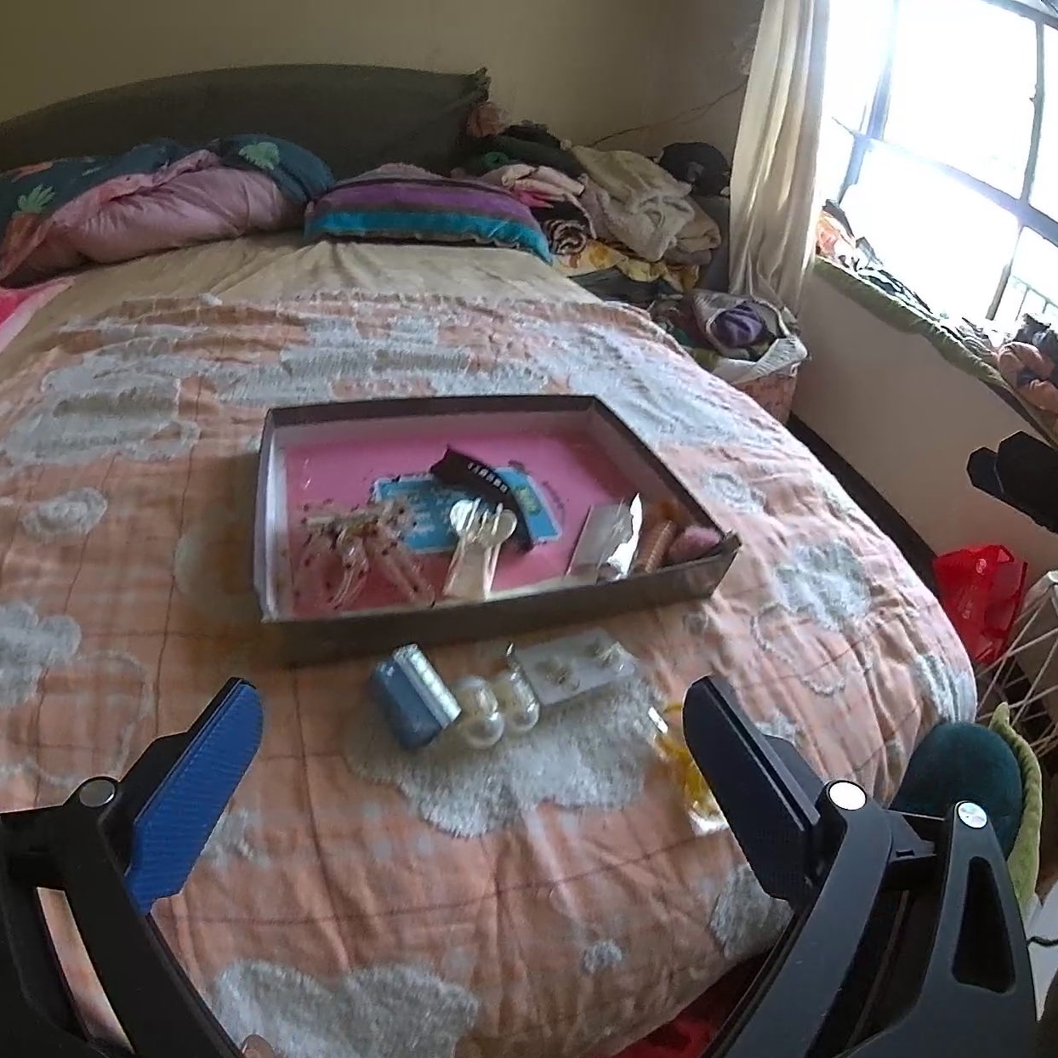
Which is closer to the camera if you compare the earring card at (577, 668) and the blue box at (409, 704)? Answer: blue box
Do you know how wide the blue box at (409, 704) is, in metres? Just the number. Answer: 0.032
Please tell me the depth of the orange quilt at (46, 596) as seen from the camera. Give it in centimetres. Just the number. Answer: 26.3
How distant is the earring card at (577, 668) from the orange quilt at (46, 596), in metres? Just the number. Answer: 0.345
